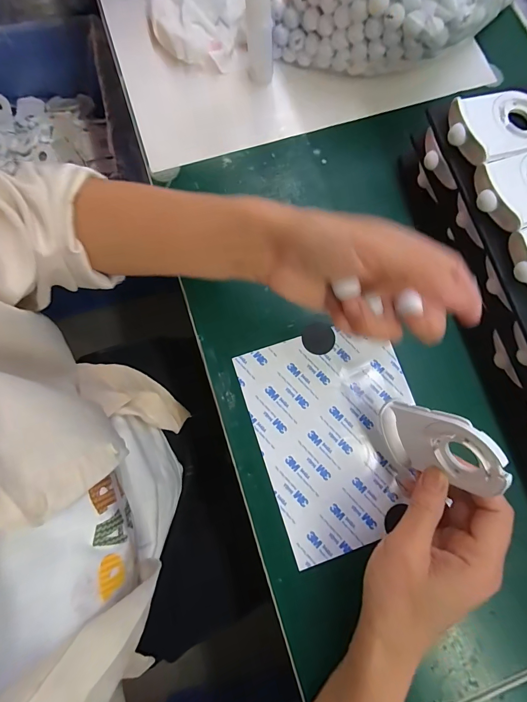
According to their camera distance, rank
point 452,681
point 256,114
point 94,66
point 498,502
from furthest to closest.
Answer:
point 94,66 > point 256,114 > point 452,681 > point 498,502

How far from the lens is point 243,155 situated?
345 mm

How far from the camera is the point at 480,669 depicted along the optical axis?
261 millimetres

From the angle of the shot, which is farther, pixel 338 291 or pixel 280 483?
pixel 280 483

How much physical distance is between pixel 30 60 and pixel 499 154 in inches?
36.70

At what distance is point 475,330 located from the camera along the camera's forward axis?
32.0 centimetres

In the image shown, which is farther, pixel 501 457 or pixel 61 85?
pixel 61 85

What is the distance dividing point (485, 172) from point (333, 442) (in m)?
0.244

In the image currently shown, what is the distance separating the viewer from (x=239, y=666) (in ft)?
3.196

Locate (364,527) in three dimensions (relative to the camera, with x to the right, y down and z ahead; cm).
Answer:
(8.1, 14.0, 27.9)

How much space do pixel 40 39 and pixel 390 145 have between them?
81.5 cm

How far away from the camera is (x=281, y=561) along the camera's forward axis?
0.907 ft

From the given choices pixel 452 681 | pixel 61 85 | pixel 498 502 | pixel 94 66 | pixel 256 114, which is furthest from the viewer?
pixel 61 85

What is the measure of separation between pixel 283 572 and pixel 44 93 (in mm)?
1091

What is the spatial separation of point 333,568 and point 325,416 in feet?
0.377

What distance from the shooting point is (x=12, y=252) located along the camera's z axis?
0.232 meters

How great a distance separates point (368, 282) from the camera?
207mm

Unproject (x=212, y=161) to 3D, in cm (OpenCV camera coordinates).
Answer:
(-5.0, -19.1, 34.2)

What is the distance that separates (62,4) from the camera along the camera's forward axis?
29.84 inches

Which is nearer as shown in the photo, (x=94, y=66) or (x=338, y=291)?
(x=338, y=291)

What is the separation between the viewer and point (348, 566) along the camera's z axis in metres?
0.271

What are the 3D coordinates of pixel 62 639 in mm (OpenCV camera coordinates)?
(-112, 162, 207)

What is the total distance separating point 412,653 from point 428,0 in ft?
1.550
